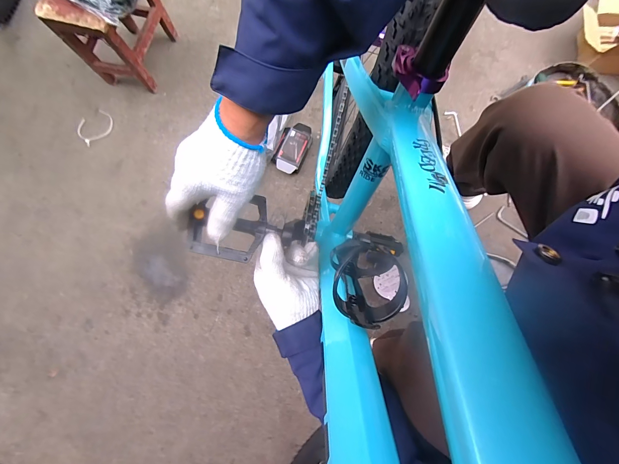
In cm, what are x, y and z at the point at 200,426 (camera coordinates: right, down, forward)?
(-28.1, 50.3, 76.6)

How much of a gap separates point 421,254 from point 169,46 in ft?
4.017

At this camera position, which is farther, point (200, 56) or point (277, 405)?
point (200, 56)

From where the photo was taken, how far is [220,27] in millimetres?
1082

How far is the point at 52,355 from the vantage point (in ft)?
2.642

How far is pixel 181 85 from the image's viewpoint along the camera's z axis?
3.289 ft

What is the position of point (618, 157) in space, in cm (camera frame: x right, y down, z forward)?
(39.1, -9.5, 37.5)

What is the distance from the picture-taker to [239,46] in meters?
0.215

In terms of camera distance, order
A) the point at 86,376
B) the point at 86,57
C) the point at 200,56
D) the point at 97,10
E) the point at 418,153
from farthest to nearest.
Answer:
1. the point at 200,56
2. the point at 86,57
3. the point at 86,376
4. the point at 97,10
5. the point at 418,153

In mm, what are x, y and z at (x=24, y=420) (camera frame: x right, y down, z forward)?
(-748, 494, 778)

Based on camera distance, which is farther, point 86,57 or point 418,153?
point 86,57

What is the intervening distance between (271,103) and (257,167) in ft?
0.227

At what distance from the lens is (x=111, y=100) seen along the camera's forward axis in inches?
38.79

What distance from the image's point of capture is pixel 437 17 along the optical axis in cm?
23.5

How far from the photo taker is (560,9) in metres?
0.132

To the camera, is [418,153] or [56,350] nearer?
[418,153]

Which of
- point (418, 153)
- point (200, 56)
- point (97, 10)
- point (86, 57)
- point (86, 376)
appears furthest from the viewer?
point (200, 56)

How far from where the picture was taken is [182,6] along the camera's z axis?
3.495 feet

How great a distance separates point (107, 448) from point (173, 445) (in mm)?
167

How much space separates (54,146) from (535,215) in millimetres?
1275

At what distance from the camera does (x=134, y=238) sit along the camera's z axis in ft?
2.854

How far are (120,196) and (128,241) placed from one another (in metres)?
0.144

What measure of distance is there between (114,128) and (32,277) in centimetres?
49.9
